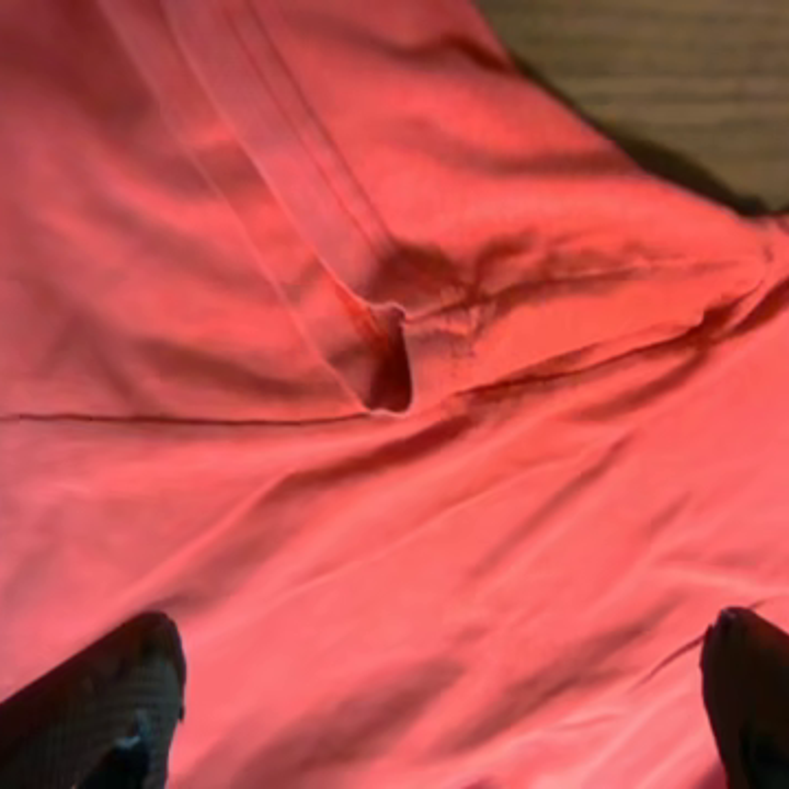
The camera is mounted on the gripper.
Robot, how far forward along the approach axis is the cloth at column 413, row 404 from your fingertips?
Approximately 101 mm.

